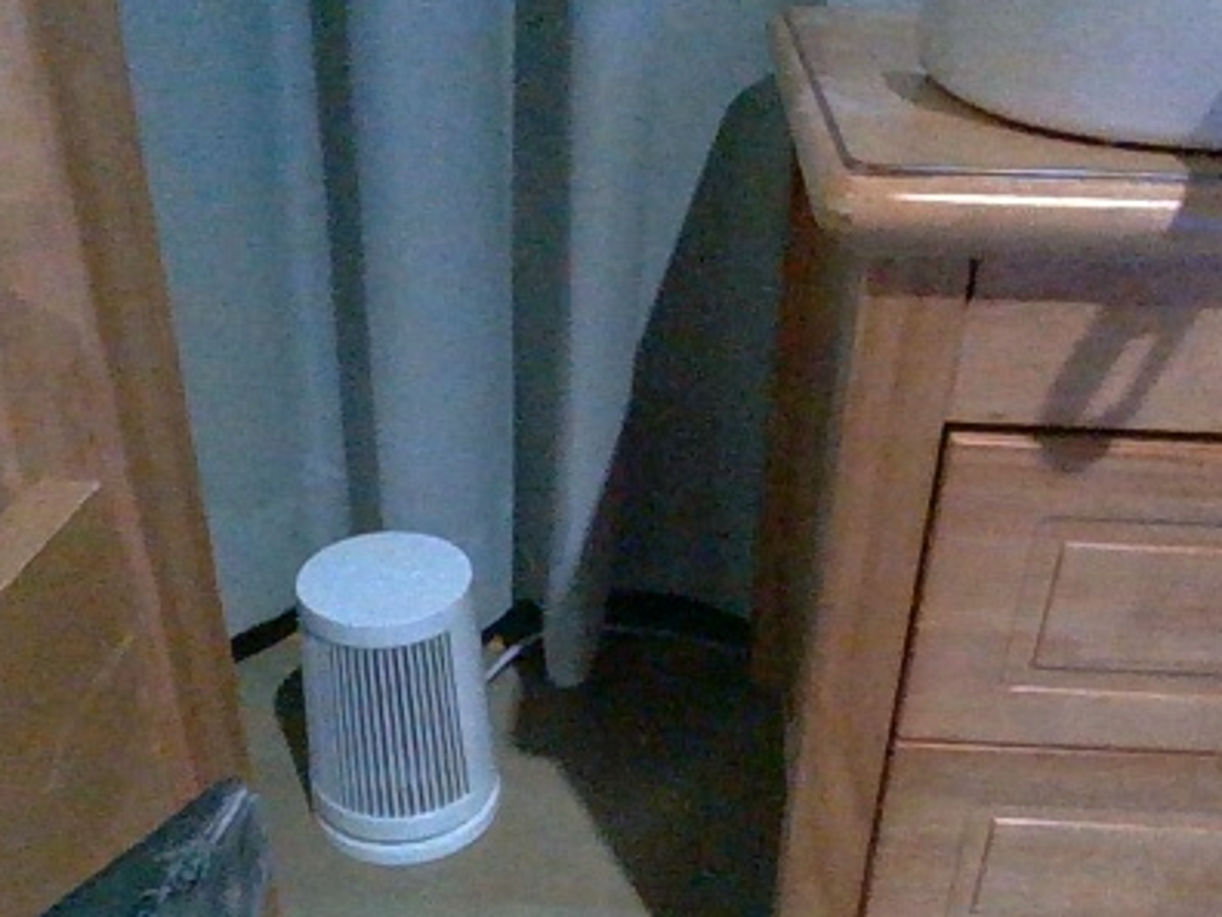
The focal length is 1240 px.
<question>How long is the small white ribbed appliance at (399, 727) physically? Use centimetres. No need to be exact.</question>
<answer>23 centimetres</answer>
